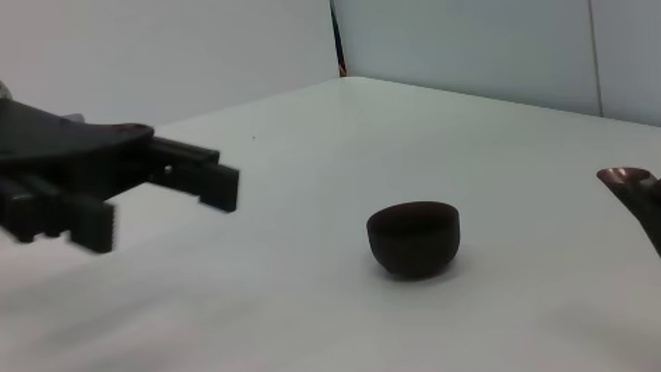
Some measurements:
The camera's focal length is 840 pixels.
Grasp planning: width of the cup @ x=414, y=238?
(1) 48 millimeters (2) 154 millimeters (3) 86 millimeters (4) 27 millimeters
1
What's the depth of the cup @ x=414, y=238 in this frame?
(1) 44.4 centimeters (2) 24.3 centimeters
1
